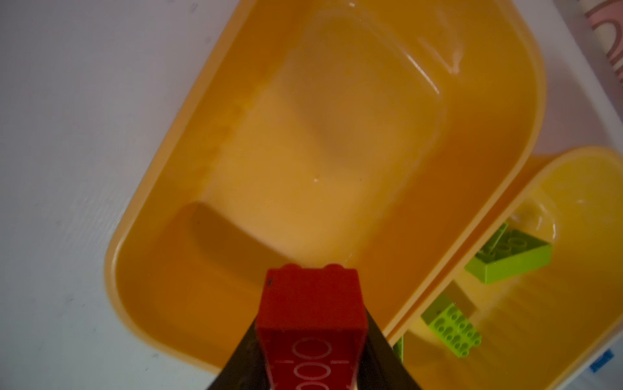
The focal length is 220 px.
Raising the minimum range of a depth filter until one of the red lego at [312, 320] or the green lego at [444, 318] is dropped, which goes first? The red lego.
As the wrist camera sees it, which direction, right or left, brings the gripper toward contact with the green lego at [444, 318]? Right.
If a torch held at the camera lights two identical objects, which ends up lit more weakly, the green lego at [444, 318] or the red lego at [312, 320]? The green lego.
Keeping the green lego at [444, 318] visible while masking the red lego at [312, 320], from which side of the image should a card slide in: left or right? Left.
